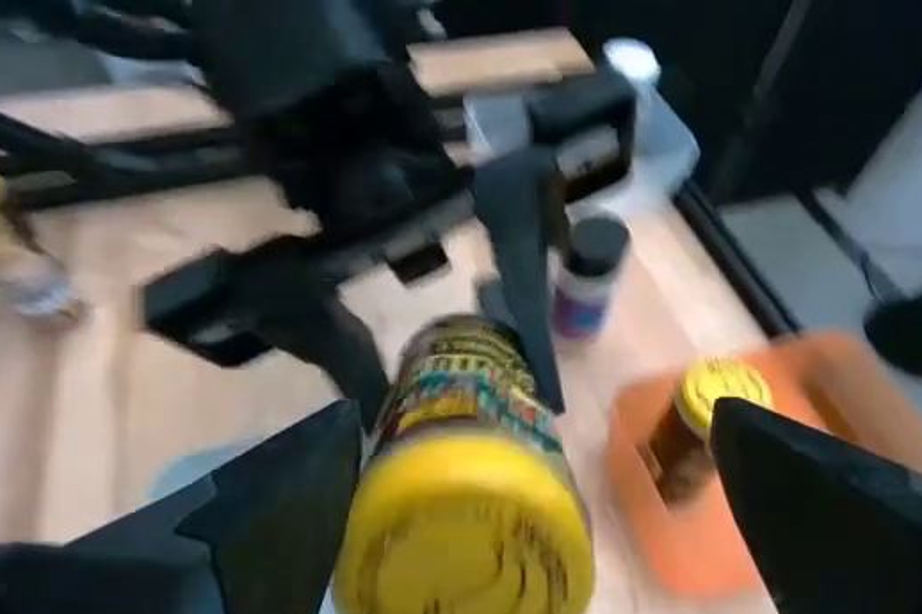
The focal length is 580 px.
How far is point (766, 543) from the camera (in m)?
0.087
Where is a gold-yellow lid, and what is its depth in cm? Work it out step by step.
Location: (719, 376)
Endpoints: (679, 410), (760, 373)
Span in the image = √((760 - 679)² + (410 - 373)²) = 89 px
True span ≈ 5.1 cm
Distance from the camera = focal length · true span / span in the image = 580 · 5.1 / 89 = 33.2 cm
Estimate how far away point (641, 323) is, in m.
0.470
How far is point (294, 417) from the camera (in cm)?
40.5
